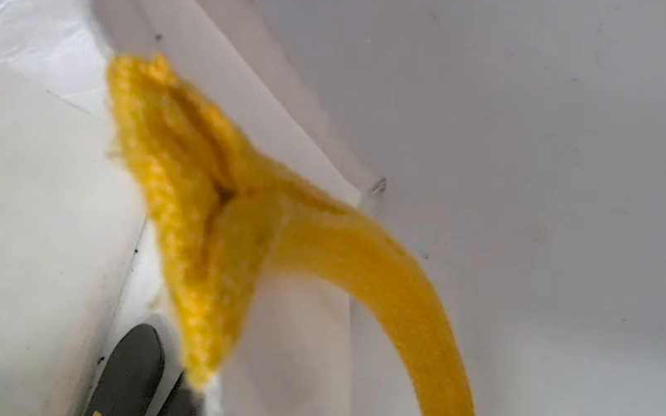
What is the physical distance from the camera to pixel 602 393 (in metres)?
0.259

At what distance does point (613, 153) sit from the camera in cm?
30.6

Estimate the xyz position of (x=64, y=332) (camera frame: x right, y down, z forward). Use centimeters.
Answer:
(-13.4, 5.8, 26.0)

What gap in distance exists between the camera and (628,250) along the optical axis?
0.284 metres

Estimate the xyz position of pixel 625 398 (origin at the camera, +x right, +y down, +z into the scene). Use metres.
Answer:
(0.127, 0.080, 0.256)

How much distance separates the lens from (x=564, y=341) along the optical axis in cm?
27.1

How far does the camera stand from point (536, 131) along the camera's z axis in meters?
0.320

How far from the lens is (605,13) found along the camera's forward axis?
341 millimetres

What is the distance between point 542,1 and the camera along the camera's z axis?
35.3 cm

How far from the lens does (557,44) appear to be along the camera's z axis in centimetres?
33.9

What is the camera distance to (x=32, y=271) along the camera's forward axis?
0.241 m

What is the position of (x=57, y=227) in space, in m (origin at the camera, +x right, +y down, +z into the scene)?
(-0.130, 0.009, 0.249)
